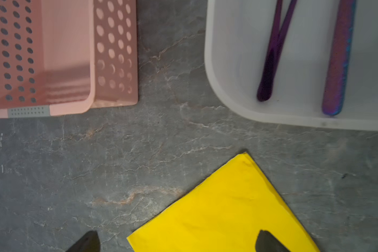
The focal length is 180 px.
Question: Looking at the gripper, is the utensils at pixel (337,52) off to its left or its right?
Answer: Right

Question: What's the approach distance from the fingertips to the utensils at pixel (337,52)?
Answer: Approximately 10.0 centimeters

